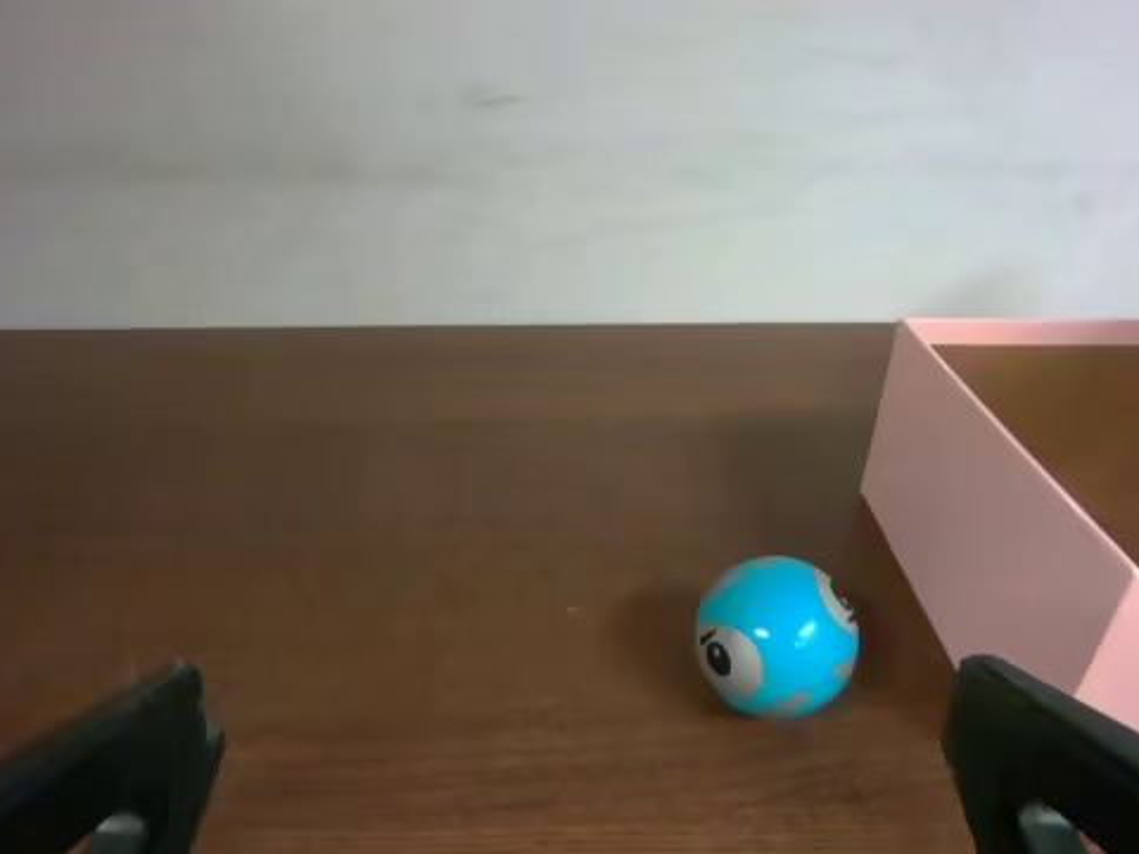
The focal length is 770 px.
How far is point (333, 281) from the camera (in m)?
0.601
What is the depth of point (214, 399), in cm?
50.7
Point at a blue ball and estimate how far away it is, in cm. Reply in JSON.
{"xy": [779, 632], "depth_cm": 26.5}
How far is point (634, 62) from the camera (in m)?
0.532
